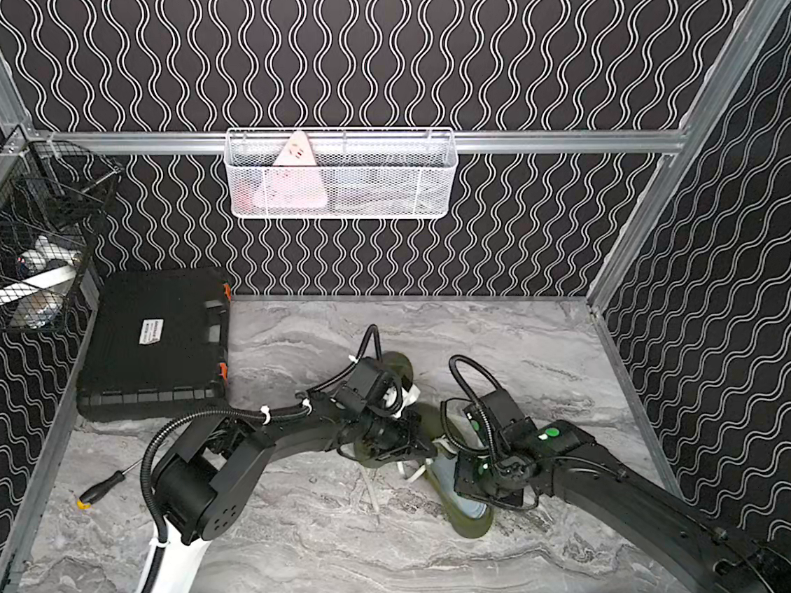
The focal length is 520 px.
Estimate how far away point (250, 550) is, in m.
0.876
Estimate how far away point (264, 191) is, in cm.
89.8
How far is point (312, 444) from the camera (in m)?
0.687
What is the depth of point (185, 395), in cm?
97.1
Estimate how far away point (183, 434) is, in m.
0.574
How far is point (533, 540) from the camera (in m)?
0.881
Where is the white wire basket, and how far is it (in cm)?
(260, 187), 89.7 cm
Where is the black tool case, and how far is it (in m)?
(159, 343), 1.059 m
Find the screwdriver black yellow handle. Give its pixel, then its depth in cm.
(85, 503), 90.3 cm
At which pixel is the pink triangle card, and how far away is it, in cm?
(290, 183), 88.4 cm
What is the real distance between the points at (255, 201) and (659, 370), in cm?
85.2
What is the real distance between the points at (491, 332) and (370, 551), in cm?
57.1
